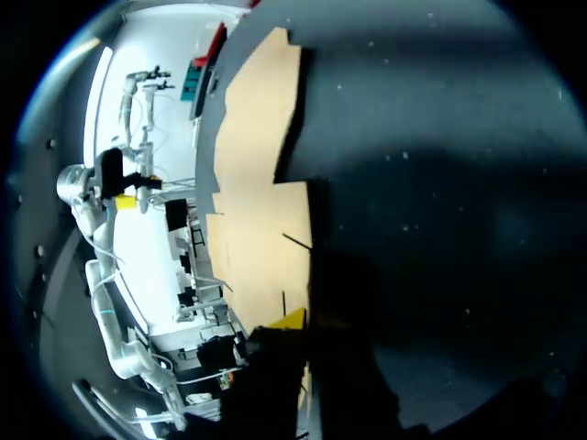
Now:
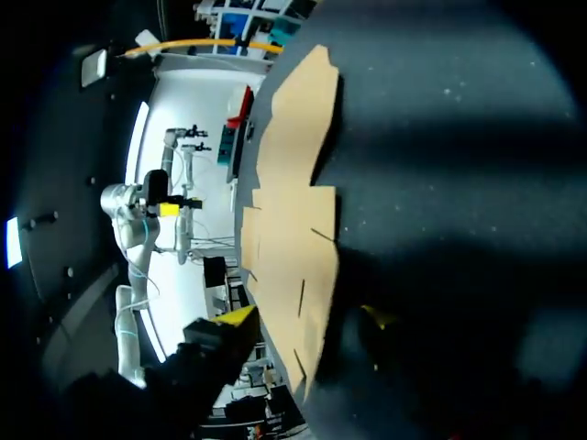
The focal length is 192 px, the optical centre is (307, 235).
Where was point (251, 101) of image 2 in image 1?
[223, 41]
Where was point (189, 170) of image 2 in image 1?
[150, 110]
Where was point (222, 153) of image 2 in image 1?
[186, 90]
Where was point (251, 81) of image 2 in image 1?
[227, 15]
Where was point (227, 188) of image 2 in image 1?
[189, 124]
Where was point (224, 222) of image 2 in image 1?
[186, 160]
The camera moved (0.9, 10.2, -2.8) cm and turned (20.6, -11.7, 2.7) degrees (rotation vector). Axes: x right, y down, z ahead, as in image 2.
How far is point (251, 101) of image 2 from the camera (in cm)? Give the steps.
Same point in image 1: (223, 41)
Lens distortion: too large to triangulate
Estimated depth ≈ 116.4 cm
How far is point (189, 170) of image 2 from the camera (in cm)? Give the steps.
Same point in image 1: (150, 110)
Lens distortion: too large to triangulate
Estimated depth ≈ 189.2 cm
